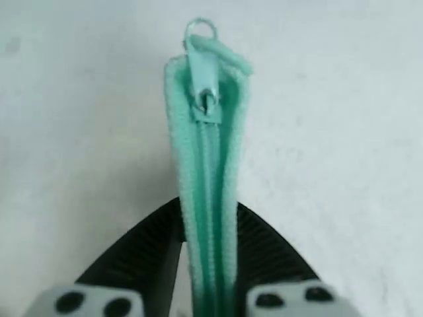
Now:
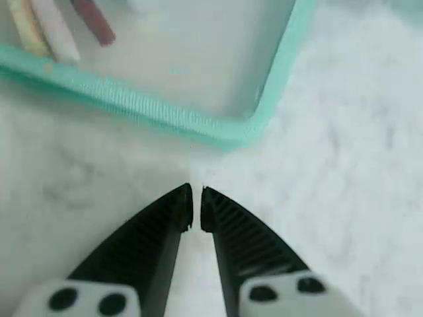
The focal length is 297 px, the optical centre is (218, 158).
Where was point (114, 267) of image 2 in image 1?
on the gripper
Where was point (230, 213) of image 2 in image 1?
on the gripper
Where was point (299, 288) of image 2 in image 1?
on the gripper
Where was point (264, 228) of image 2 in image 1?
on the gripper
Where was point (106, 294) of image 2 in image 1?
on the gripper
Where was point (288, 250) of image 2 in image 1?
on the gripper
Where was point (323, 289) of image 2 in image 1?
on the gripper
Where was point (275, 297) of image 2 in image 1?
on the gripper
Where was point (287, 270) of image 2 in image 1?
on the gripper
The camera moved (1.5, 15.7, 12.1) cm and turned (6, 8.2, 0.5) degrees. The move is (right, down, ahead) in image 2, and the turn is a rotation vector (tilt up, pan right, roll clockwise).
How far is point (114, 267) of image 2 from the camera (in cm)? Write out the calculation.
Match in image 1: it moves with the camera, so can't triangulate
Estimated depth: about 8.9 cm
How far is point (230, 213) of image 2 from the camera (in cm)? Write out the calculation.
Match in image 1: it moves with the camera, so can't triangulate
Estimated depth: about 12.2 cm
